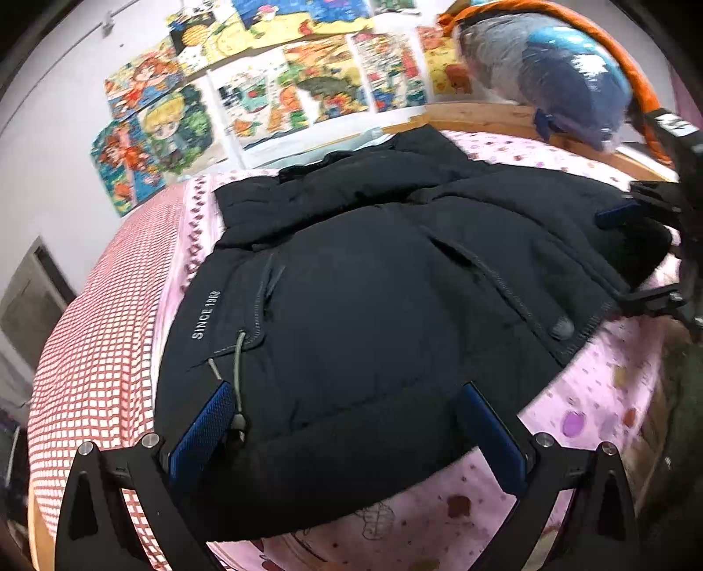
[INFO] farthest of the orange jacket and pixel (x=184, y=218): Orange jacket not visible
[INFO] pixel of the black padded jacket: (x=374, y=307)
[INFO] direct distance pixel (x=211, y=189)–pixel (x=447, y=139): 52.5 cm
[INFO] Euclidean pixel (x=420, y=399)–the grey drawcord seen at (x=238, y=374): 8.5 cm
